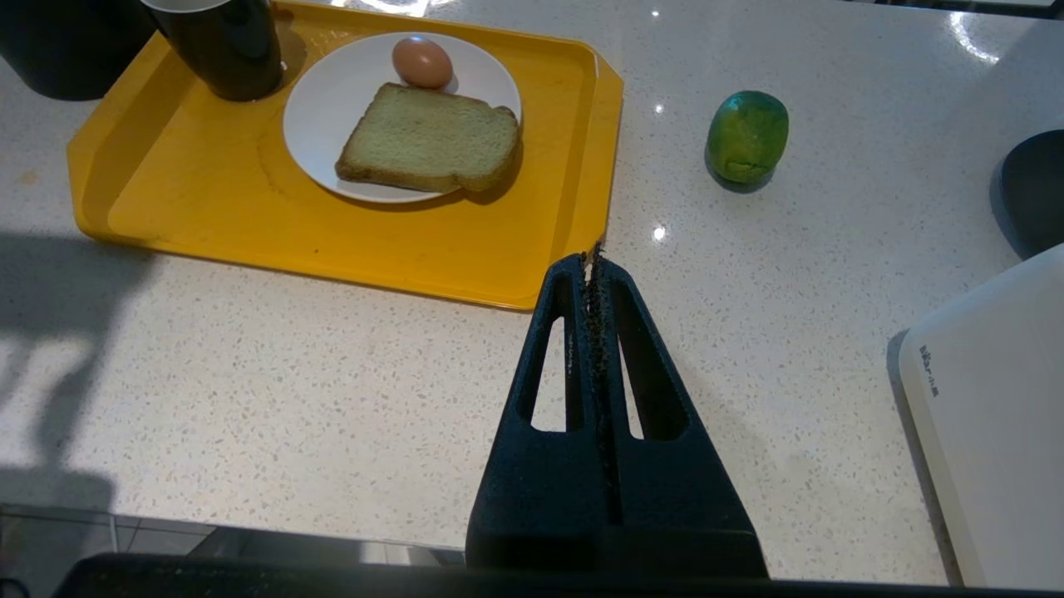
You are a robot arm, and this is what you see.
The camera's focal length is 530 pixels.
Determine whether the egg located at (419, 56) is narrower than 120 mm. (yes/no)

Yes

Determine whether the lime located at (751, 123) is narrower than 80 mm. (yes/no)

Yes

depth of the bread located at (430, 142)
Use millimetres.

430 mm

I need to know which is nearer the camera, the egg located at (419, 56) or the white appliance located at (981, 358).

The white appliance

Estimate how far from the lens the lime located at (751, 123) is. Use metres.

0.416 m

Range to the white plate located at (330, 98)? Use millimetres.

472 mm

